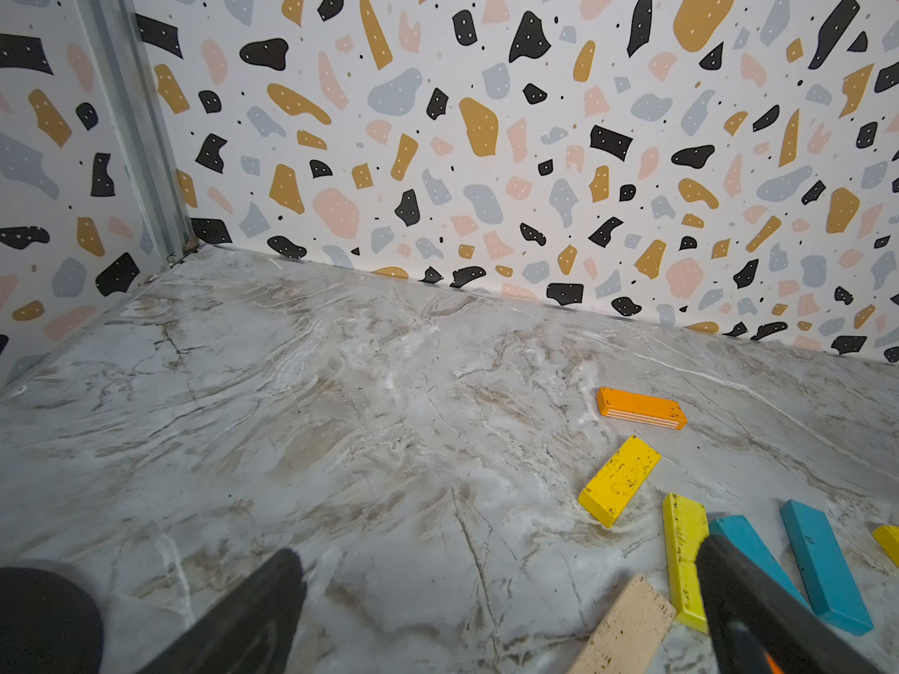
fingertips to the plain beige wooden plank at pixel x=629, y=635 - 3.3 in right, 6.0 in down and 2.6 in forward
fingertips → the yellow block at pixel x=617, y=481 - 9.4 in
approach-axis distance from the gripper tips to the orange block at pixel x=617, y=403 - 9.9 in
the orange block at pixel x=617, y=403 left-right relation to gripper - right
